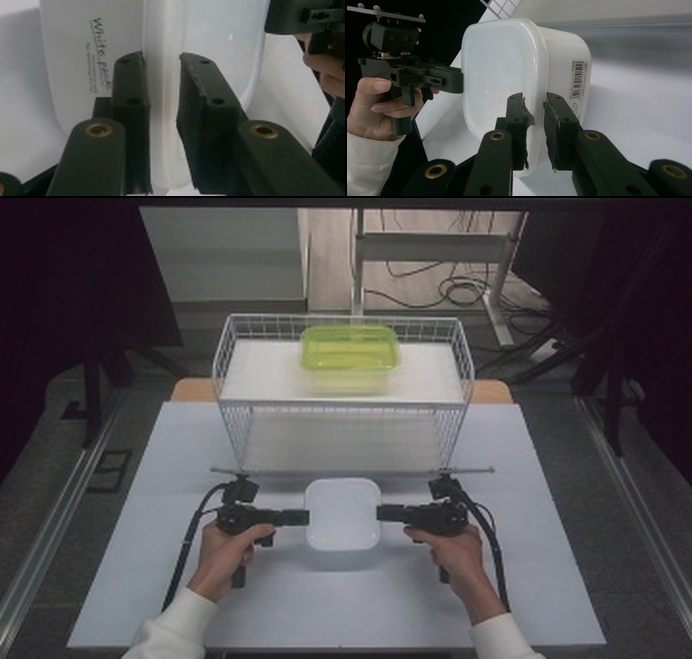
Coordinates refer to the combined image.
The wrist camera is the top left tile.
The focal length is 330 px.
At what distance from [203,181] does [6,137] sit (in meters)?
0.094

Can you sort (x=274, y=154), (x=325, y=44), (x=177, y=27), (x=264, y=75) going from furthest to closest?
1. (x=264, y=75)
2. (x=325, y=44)
3. (x=177, y=27)
4. (x=274, y=154)

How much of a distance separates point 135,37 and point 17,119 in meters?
0.068

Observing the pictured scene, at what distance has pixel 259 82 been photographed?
0.368m

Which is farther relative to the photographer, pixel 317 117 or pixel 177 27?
pixel 317 117

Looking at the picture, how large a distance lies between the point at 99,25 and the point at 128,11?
16mm

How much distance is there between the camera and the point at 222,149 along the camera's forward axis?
8.5 cm

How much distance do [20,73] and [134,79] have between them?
0.086 meters

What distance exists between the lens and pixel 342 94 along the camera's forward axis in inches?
9.74

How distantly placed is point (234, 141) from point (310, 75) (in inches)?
19.00

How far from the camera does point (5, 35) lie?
15.1cm

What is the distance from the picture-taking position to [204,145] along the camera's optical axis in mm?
85

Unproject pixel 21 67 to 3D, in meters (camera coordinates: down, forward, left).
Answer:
(-0.015, 0.153, 0.073)

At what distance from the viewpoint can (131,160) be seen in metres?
0.082

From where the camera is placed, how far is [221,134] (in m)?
0.084

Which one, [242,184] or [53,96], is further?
[53,96]

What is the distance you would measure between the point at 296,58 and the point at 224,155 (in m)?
0.447

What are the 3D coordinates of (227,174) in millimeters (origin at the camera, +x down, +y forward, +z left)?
(19, 87, -14)

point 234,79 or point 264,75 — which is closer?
point 234,79

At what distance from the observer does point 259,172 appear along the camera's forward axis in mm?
65

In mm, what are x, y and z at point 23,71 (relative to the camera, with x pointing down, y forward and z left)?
(-13, 153, 72)

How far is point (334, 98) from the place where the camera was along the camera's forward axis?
25.8 cm

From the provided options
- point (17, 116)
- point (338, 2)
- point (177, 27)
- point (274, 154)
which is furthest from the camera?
point (338, 2)
